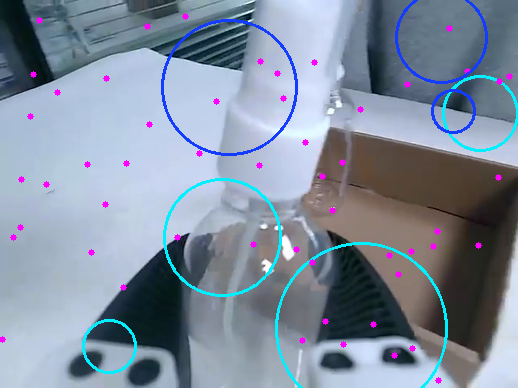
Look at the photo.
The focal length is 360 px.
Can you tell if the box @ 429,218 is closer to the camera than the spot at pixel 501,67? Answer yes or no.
yes

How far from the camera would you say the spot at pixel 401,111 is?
44.7 centimetres

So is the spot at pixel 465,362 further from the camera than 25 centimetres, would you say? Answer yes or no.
no

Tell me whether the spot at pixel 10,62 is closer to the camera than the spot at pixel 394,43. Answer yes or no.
no

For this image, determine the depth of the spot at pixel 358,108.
46.3 centimetres

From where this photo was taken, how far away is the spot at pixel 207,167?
37.7 centimetres

